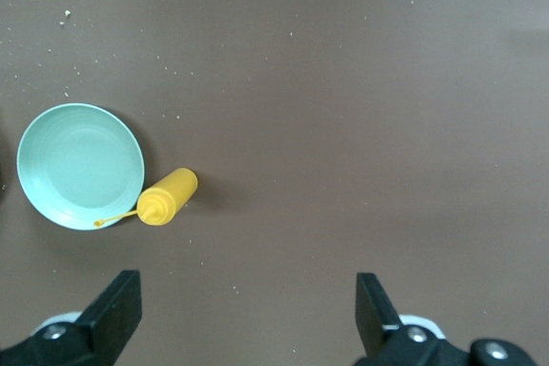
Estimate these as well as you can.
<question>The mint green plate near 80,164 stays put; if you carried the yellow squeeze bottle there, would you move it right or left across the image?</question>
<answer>Left.</answer>
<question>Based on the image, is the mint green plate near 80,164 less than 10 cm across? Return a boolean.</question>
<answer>False</answer>
